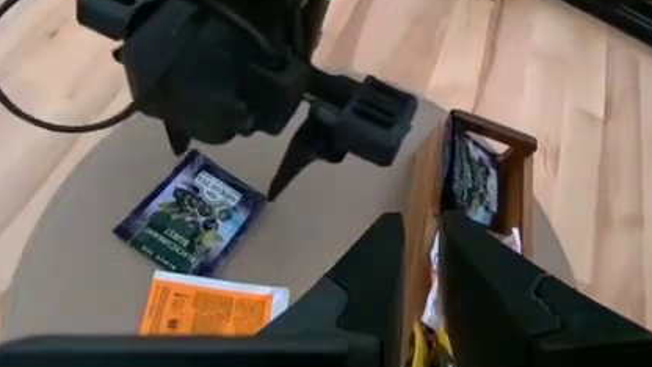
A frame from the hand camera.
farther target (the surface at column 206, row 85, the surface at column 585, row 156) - The surface at column 585, row 156.
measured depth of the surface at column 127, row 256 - 32.2 centimeters.
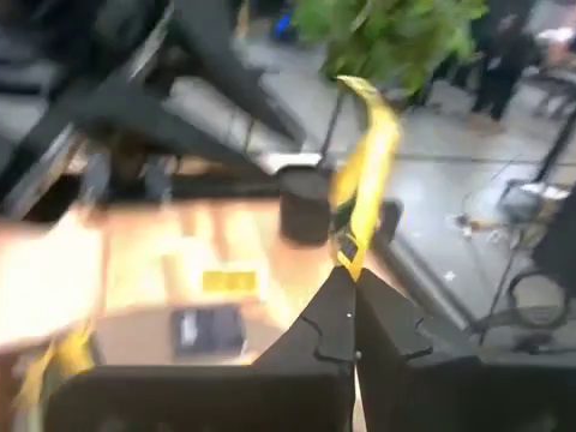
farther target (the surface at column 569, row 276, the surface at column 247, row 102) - The surface at column 569, row 276.
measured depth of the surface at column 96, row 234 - 54.4 centimeters.
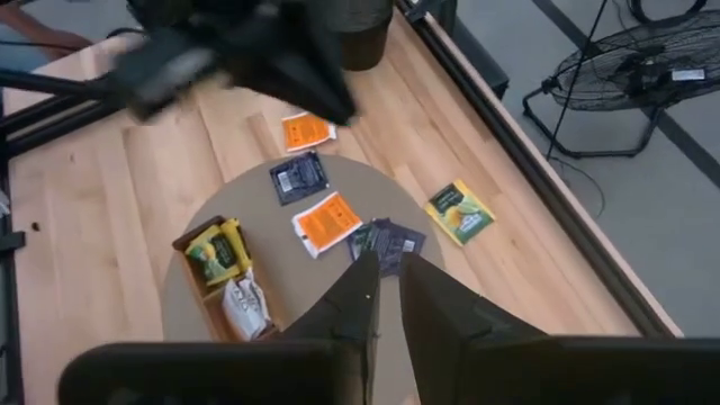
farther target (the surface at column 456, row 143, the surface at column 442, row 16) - The surface at column 442, row 16.
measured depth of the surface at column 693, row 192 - 127.3 centimeters.
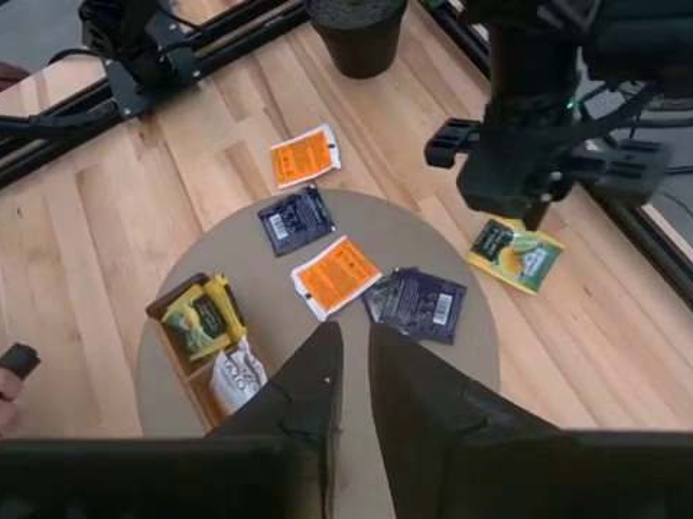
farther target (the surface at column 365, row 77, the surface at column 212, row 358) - The surface at column 365, row 77.
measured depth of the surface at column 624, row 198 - 33.8 centimeters.
